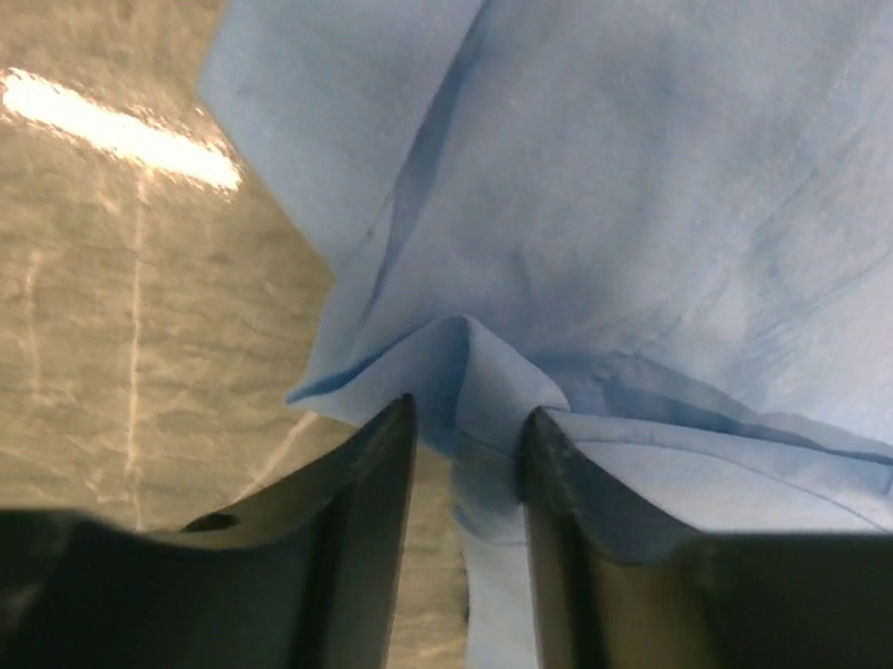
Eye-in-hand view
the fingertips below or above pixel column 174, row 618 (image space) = above
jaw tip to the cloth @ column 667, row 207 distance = 72 millimeters
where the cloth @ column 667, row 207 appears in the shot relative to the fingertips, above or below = above
